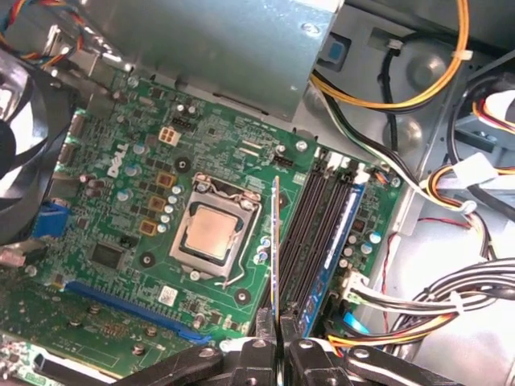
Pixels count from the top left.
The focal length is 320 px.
The physical width of the CPU socket comes out to 50 millimeters.
In the real scene, the CPU socket at pixel (222, 211) and the black fan at pixel (36, 104) are separated by 126 millimeters, point to point.
Depth comparison of the black fan at pixel (36, 104) and the CPU socket: the farther is the CPU socket.
The depth of the motherboard is 228 millimeters.
